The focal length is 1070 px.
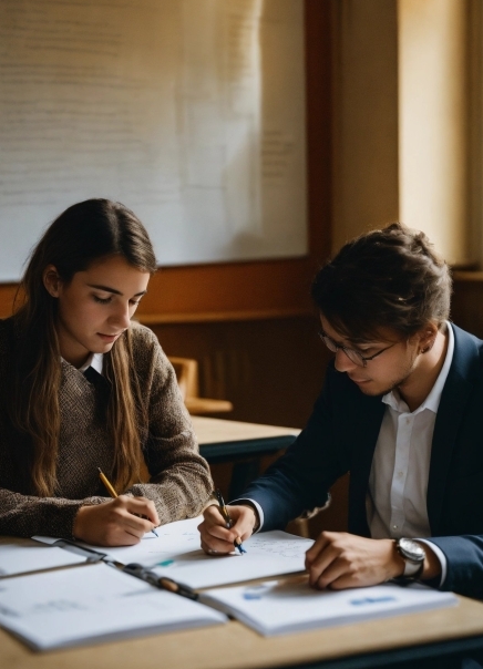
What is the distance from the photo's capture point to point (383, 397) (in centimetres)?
186

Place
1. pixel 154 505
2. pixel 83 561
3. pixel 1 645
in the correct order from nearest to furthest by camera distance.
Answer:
pixel 1 645 < pixel 83 561 < pixel 154 505

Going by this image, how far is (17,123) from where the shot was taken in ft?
12.5

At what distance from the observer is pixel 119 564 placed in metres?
1.61

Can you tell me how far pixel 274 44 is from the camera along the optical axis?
4.34m

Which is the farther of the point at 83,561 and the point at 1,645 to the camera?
the point at 83,561

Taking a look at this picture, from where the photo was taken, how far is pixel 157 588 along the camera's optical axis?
4.78ft

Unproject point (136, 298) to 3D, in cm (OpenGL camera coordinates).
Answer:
(-21, 7, -213)

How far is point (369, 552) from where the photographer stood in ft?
4.80

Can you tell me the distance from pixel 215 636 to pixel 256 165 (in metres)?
3.26

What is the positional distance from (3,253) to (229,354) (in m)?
1.03

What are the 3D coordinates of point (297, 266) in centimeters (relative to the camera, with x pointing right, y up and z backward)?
(23, 29, -449)

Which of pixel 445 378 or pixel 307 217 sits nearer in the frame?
pixel 445 378

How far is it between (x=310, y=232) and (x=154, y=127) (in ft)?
2.70

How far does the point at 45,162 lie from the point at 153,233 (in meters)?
0.50

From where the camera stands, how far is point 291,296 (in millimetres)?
4487

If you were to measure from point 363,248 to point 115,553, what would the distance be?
24.6 inches

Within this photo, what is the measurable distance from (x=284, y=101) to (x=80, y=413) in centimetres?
257

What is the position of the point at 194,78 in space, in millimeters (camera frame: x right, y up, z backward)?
(-184, 1003, -4165)

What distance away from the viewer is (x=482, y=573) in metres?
1.54

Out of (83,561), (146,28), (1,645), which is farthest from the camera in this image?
(146,28)

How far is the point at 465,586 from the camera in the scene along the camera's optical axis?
1.52 metres

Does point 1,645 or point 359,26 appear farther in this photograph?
point 359,26
